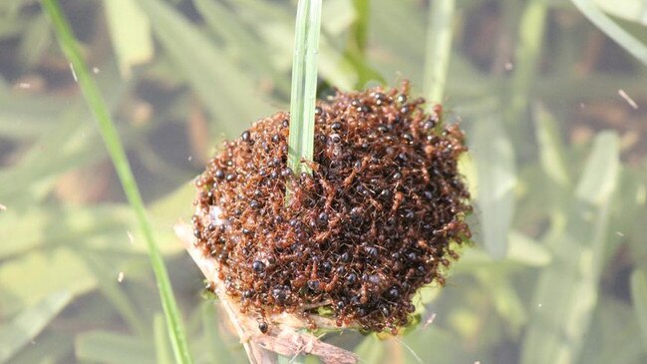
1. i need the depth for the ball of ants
0.231 meters or so.
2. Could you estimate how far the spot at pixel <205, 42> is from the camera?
Roughly 0.307 meters.
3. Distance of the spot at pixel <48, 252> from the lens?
Depth: 0.312 meters.
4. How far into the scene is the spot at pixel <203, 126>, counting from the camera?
It's 0.327 meters away.
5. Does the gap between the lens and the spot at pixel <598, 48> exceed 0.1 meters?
Yes
